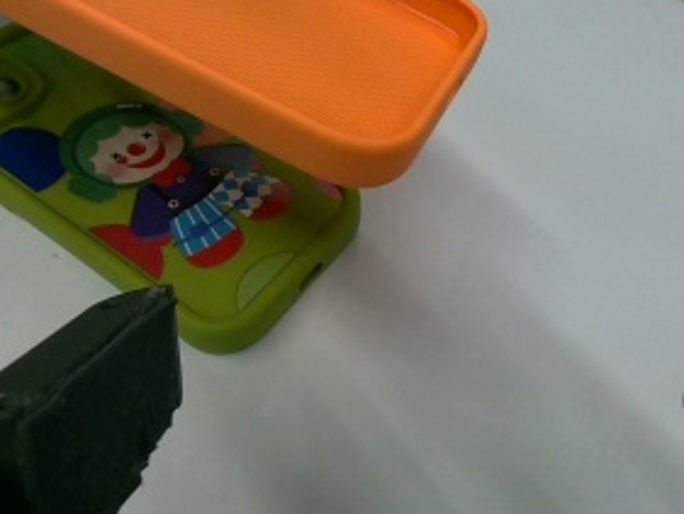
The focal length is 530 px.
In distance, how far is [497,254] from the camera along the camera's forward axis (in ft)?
0.611

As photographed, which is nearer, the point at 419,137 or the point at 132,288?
the point at 419,137

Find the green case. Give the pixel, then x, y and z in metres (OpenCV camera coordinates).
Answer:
[47,191], at (-0.090, -0.020, 0.168)

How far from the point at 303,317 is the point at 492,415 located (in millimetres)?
64

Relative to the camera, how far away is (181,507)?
0.437 feet

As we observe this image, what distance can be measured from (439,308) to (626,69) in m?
0.185

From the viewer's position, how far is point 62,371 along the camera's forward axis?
2.41 inches

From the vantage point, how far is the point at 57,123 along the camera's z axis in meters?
0.184

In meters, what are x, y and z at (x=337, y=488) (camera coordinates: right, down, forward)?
(-0.001, 0.061, 0.138)

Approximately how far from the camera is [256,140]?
3.92 inches

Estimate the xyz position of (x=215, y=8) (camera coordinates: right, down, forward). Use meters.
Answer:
(-0.030, -0.060, 0.130)

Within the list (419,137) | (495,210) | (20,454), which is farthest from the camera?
(495,210)

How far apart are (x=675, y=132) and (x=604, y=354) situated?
133 mm

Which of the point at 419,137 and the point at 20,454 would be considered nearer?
the point at 20,454

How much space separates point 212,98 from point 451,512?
0.116 m

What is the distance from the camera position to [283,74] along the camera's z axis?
0.391 feet

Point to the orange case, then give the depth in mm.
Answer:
(266, 54), 123 mm

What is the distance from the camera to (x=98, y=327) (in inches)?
2.78

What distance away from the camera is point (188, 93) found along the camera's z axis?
100mm
